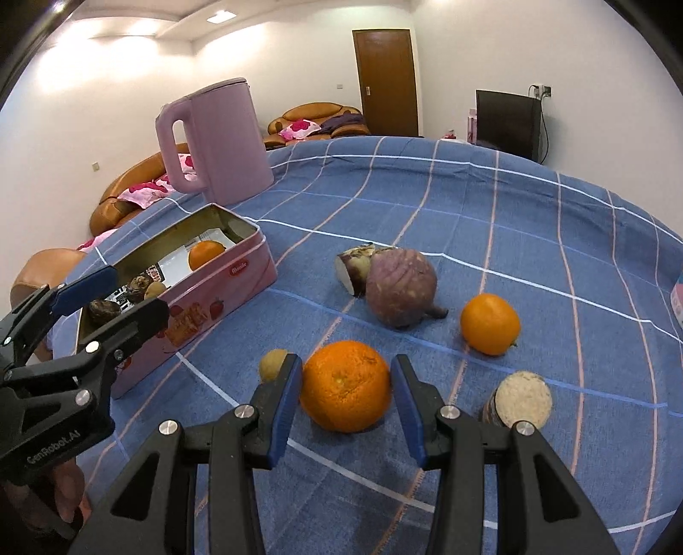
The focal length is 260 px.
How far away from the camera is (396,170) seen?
333 mm

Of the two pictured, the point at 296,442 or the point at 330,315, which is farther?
the point at 330,315

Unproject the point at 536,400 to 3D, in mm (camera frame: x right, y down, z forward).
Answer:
(91, 50, 91)

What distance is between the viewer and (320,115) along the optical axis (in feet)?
10.206

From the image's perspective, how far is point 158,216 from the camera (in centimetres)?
39.0

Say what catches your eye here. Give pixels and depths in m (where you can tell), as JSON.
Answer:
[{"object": "small brown fruit", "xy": [273, 364]}, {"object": "large orange", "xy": [345, 385], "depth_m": 0.112}]

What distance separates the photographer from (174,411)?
0.137 m

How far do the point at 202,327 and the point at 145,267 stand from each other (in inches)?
6.15

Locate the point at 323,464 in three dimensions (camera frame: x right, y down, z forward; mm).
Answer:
(-10, 86, 112)

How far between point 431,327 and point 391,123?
4.423m

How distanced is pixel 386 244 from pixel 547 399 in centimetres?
19.0

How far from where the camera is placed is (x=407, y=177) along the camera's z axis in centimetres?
32.5

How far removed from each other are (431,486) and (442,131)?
3670 mm

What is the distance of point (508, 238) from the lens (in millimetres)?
232

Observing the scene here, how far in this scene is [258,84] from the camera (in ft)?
9.828

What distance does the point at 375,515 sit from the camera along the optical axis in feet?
0.293

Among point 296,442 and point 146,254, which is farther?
point 146,254

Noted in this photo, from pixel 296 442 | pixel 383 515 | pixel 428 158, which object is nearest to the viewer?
pixel 383 515
